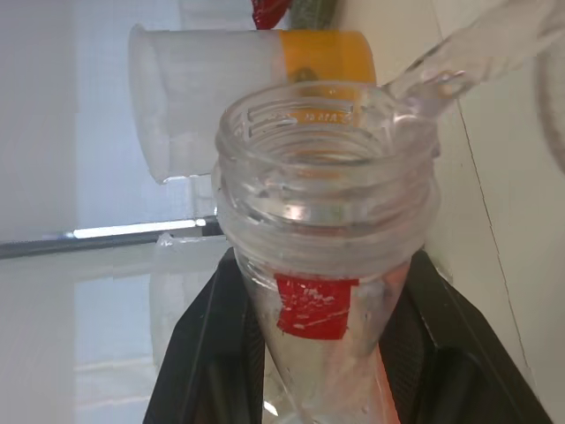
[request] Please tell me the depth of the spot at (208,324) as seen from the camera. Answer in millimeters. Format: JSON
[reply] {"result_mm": 61}
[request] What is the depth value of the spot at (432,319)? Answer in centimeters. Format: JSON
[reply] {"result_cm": 6}
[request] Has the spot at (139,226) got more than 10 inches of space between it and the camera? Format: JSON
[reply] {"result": true}
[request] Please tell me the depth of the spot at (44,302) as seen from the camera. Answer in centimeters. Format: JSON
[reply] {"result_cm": 80}
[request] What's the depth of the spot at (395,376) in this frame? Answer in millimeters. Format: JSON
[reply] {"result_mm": 70}
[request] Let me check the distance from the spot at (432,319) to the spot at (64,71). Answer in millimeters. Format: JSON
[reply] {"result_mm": 1023}
